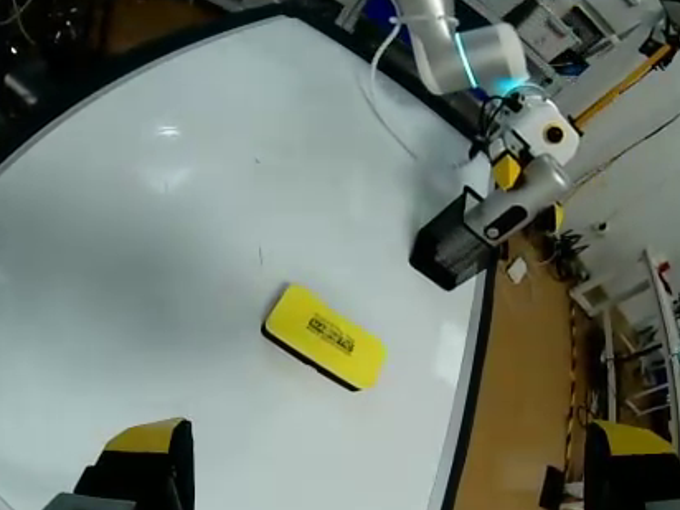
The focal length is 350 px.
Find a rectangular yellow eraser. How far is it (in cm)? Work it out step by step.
Location: (302, 325)
Edge pixels: (275, 305), (378, 374)
Span in pixels = sqrt((378 - 275)^2 + (374 - 305)^2) = 124 px
True span: about 10.9 cm
Depth = focal length * true span / span in pixels = 350 * 10.9 / 124 = 30.8 cm
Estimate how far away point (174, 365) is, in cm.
23.0
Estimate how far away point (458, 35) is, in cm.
45.6
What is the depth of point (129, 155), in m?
0.273
